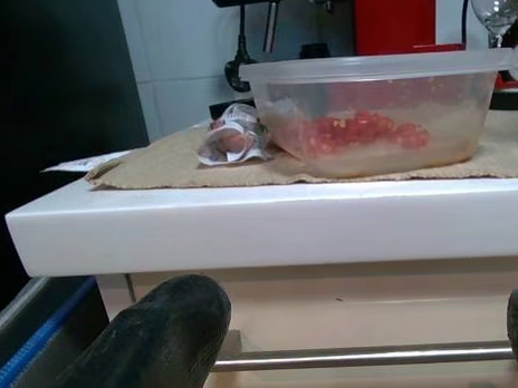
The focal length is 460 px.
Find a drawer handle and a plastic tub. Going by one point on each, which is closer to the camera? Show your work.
Drawer handle: pixel (241, 357), depth ≈ 26.2 cm
Plastic tub: pixel (371, 116), depth ≈ 23.2 cm
Depths: 23.2 < 26.2
Answer: plastic tub
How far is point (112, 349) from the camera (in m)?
0.067
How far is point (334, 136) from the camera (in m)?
0.237
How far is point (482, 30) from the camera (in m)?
0.631
